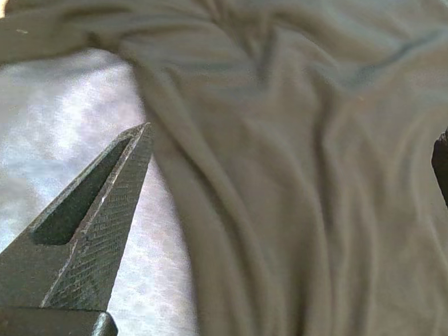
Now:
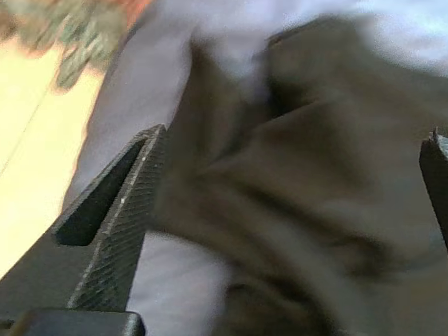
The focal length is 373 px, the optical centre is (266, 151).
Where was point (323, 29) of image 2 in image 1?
out of view
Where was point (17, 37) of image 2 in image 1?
out of view
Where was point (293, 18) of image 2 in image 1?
out of view
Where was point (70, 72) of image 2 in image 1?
out of view
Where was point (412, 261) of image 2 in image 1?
[377, 64]
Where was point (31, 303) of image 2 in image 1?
on the gripper
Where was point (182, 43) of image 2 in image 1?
out of view
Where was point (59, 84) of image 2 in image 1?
out of view
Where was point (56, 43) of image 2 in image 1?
out of view
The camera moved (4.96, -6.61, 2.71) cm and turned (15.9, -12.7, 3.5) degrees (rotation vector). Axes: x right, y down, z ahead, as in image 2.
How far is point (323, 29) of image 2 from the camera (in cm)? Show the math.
Match in image 1: out of view, so can't triangulate
Depth ≈ 28.5 cm
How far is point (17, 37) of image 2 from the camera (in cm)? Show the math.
Match in image 1: out of view, so can't triangulate
Depth ≈ 85.2 cm
